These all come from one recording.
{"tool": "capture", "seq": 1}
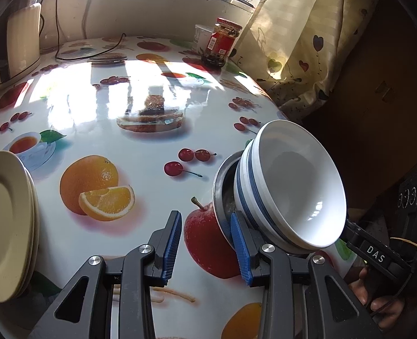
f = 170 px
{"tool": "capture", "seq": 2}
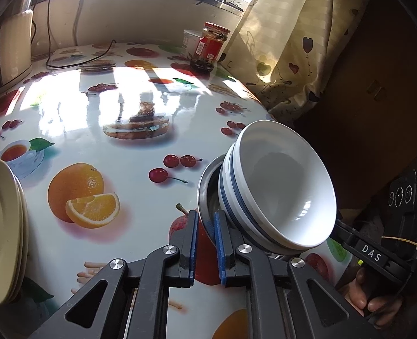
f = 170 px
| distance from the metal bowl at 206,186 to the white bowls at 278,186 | 3 in |
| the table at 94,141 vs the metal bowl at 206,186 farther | the table |
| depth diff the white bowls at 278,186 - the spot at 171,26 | -10 in |
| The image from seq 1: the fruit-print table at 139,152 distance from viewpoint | 7 in |
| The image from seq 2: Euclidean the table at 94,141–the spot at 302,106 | 25 in |
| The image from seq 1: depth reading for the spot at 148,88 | 10 in |
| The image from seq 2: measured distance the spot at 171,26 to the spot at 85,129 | 20 in |
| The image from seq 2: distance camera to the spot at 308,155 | 6 in |
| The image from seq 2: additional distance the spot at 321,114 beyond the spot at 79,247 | 27 in |
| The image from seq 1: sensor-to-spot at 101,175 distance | 6 in |
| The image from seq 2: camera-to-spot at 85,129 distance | 7 in |
